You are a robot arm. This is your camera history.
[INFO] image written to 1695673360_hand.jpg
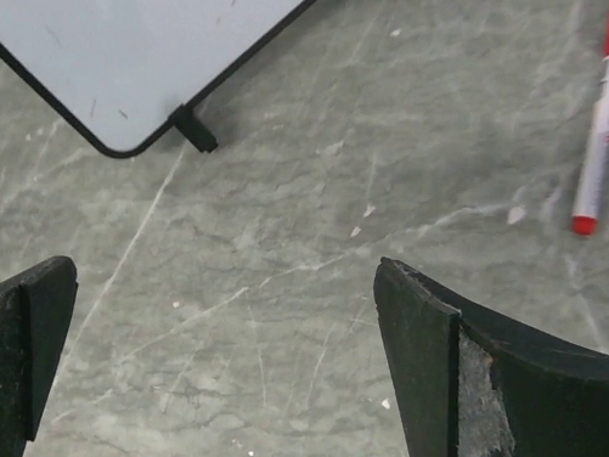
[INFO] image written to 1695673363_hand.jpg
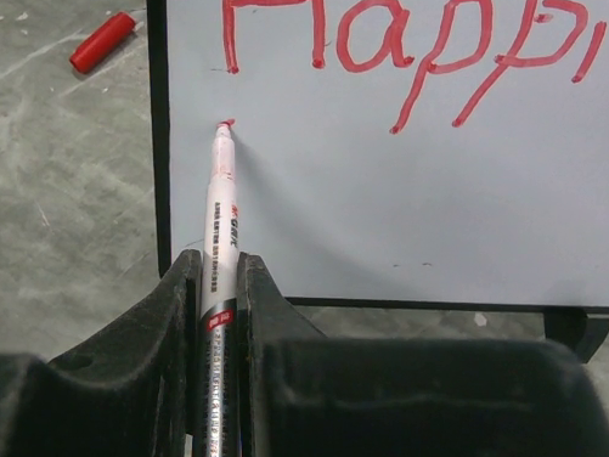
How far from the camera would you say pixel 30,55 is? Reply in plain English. About 28.0 centimetres from the camera.
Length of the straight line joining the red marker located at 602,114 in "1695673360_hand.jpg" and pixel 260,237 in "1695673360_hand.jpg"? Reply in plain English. roughly 19.6 centimetres
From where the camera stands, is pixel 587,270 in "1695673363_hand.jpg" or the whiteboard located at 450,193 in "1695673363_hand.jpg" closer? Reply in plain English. The whiteboard located at 450,193 in "1695673363_hand.jpg" sits closer.
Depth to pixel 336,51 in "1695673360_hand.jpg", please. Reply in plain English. I'd say 34.0 centimetres.
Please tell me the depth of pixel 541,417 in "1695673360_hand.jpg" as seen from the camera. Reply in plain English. About 6.9 centimetres.
